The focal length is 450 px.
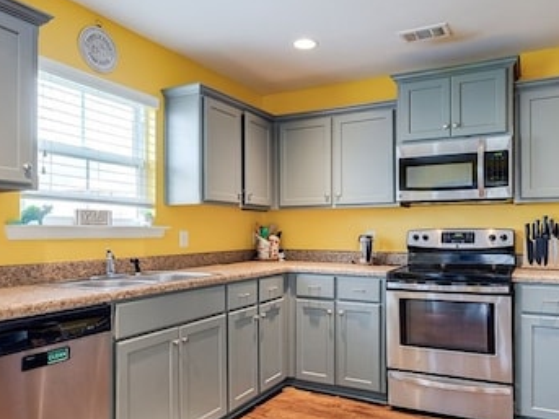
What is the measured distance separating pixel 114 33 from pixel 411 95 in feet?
6.74

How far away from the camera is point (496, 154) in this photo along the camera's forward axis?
306 centimetres

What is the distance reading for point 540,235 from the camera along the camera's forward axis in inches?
123

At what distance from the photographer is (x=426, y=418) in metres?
2.87

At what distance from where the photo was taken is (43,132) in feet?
8.50

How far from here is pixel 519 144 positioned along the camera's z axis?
307 centimetres

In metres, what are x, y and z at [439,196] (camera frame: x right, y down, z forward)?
(1.17, -0.09, 3.25)

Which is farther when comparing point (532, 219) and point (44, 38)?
point (532, 219)

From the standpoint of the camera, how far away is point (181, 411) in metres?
2.43

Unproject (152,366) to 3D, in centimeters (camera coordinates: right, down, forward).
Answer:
(-63, 79, 227)

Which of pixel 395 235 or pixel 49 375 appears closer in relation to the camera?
pixel 49 375

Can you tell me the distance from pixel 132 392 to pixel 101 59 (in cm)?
193

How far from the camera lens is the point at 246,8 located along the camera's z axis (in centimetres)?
277

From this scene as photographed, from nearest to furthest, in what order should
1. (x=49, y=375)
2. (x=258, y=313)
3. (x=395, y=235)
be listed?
(x=49, y=375) → (x=258, y=313) → (x=395, y=235)

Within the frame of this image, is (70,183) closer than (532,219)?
Yes

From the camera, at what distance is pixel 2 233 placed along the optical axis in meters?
2.31

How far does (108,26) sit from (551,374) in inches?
136

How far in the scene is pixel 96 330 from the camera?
6.60 ft

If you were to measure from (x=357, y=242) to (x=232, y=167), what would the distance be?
1275mm

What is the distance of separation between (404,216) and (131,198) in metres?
2.12

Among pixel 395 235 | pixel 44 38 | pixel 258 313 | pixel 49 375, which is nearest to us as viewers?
pixel 49 375

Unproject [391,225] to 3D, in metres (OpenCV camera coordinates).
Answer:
(0.96, 0.14, 3.76)

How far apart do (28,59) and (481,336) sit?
2.89 meters
